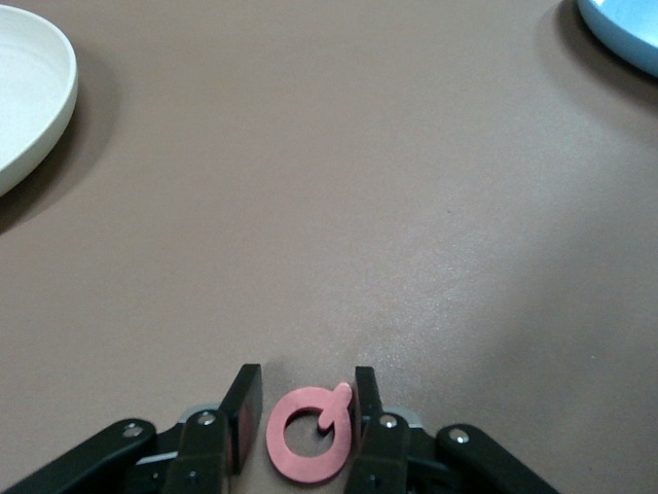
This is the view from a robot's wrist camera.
Can you tell how far the spot at (161,358) is from the camera?
[a] 16.7 centimetres [b] 33.5 centimetres
a
I'd like to know which is nearer the camera: the spot at (263,89) or the spot at (241,414).
[a] the spot at (263,89) [b] the spot at (241,414)
b
Give an estimate of the distance between the spot at (28,155) and the spot at (263,89).
[a] 2.3 centimetres [b] 4.1 centimetres [c] 13.6 centimetres [d] 7.5 centimetres
c
Need to know how much deeper the spot at (159,130) is than the spot at (38,325).
[a] 38.8 centimetres [b] 21.3 centimetres [c] 11.7 centimetres [d] 6.4 centimetres
d
Estimate how far from the lens the spot at (203,435) is.
[a] 20.6 centimetres [b] 10.9 centimetres
b
Along the viewing direction, how far away is the spot at (28,155)?
[a] 14.0 centimetres [b] 7.1 centimetres [c] 10.0 centimetres [d] 19.7 centimetres
d
